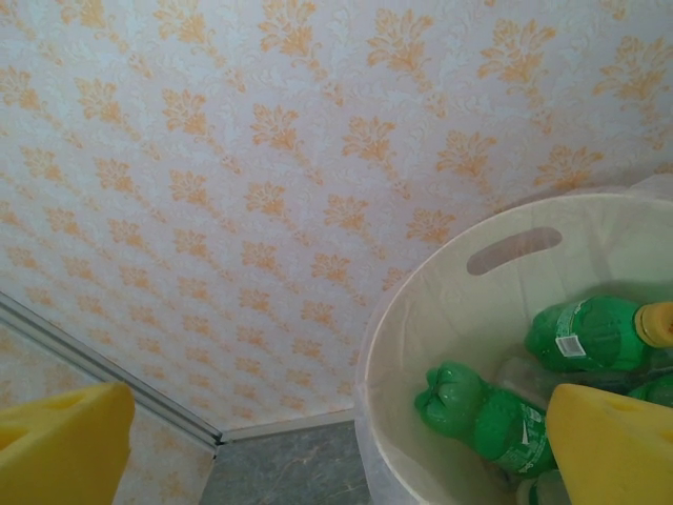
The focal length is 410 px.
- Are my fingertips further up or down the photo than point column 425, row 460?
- up
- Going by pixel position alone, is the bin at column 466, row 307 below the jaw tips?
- no
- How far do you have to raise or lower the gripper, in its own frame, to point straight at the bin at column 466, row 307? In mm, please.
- down: 165 millimetres
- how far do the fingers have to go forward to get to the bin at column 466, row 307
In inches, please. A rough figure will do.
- 11 inches
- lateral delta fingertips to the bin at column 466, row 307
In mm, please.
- right: 128 millimetres
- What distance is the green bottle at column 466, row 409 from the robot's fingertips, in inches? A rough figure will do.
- 11 inches
